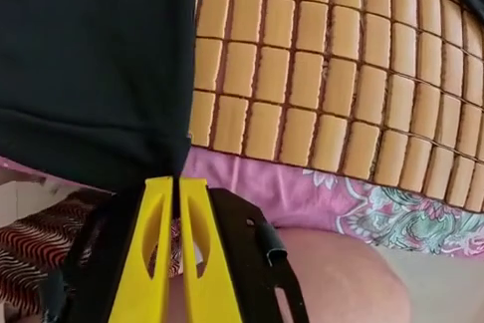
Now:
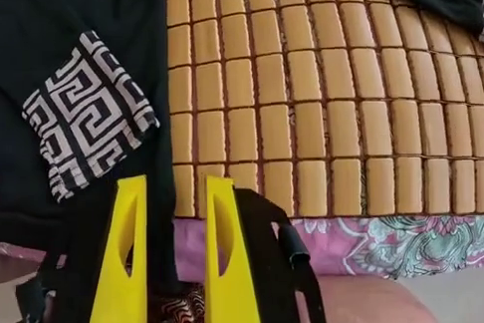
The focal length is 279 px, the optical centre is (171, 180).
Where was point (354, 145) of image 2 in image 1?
[377, 113]
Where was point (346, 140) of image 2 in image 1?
[371, 106]
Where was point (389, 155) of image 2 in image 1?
[406, 131]
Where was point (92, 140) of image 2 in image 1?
moved
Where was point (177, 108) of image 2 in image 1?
[207, 32]
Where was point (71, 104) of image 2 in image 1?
moved
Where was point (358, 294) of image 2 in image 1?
[343, 254]
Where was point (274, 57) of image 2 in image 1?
[319, 6]
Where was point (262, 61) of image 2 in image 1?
[306, 6]
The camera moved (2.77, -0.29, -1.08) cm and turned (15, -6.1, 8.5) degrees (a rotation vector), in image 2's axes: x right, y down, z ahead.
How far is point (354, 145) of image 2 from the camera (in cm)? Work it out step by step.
Same point in image 1: (377, 113)
Lens distortion: too large to triangulate
Estimated depth: about 15.3 cm
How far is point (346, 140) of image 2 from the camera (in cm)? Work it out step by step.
Same point in image 1: (371, 106)
Lens distortion: too large to triangulate
Estimated depth: about 15.6 cm
